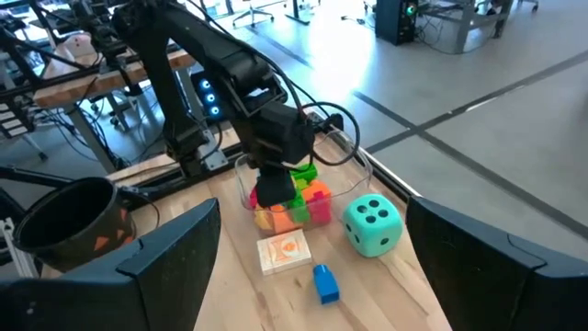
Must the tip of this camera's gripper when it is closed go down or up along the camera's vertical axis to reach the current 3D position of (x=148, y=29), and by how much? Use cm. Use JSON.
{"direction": "up", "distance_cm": 24.2}

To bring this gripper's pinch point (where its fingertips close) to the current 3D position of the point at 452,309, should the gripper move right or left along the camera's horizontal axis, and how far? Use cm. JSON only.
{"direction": "right", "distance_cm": 3.4}

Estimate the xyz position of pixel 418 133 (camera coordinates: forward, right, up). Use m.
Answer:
(2.204, 0.929, 0.215)

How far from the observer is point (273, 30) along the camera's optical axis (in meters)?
4.632

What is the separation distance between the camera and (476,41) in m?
3.288

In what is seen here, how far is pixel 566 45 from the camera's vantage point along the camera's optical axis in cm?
294.2

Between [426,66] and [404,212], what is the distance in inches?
112.50

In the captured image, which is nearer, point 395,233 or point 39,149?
point 395,233

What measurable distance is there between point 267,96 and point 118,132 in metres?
2.760

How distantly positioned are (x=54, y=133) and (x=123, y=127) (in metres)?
0.812

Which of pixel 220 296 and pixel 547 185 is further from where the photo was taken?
pixel 547 185

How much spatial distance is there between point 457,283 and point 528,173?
7.162 feet

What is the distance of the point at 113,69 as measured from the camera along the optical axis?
1491mm

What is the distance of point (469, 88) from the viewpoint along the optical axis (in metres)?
2.589

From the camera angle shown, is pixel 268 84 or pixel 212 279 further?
pixel 212 279

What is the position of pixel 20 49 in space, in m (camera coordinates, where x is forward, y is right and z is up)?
(1.453, -1.334, 0.557)

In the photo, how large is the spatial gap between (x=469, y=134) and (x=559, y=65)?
57.07 inches

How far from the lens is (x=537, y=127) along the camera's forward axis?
6.813 ft

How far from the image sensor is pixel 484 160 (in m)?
1.906

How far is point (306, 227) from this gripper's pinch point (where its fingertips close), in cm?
50.7

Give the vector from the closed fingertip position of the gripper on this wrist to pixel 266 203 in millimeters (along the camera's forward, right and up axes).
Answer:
(363, -51, -46)

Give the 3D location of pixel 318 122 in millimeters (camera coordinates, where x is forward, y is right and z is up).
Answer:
(859, 73, 115)

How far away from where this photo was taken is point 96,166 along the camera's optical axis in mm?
2395

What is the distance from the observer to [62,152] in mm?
2643

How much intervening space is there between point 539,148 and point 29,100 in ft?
9.608

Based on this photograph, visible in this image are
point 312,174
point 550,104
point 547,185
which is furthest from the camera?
point 550,104

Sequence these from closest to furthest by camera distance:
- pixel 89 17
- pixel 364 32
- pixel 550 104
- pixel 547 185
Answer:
pixel 89 17
pixel 547 185
pixel 550 104
pixel 364 32
